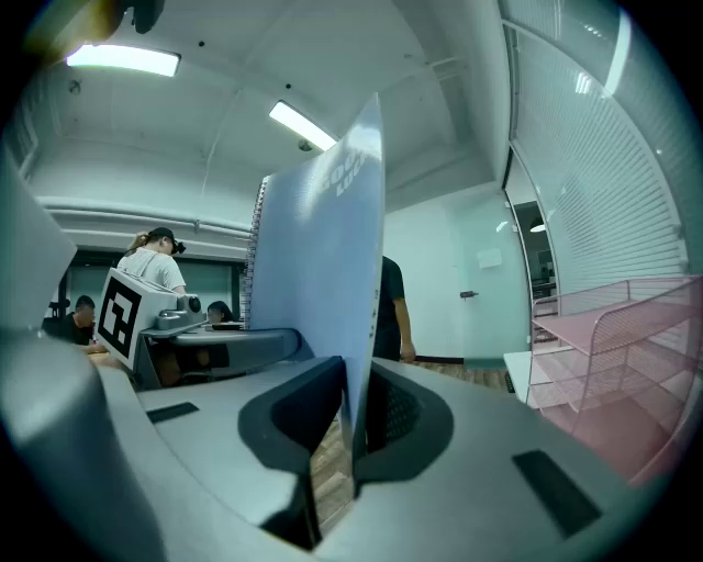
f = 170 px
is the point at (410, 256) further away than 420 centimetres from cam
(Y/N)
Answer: N
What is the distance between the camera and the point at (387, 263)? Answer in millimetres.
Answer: 1020 millimetres
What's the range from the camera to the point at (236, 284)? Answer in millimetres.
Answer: 2146 millimetres
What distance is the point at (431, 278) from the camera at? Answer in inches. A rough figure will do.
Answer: 89 inches
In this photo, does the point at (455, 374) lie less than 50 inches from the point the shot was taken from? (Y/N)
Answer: N
